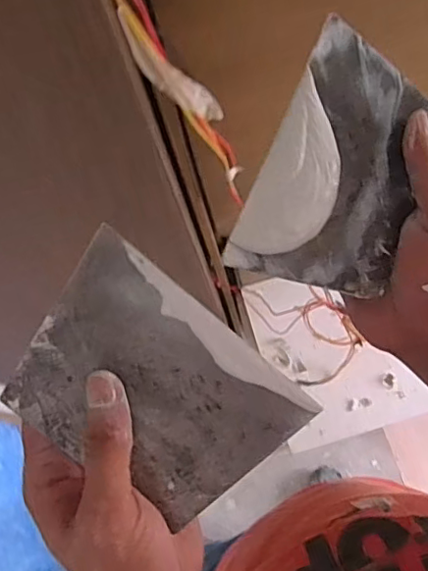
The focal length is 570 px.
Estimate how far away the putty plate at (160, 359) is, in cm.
29.1
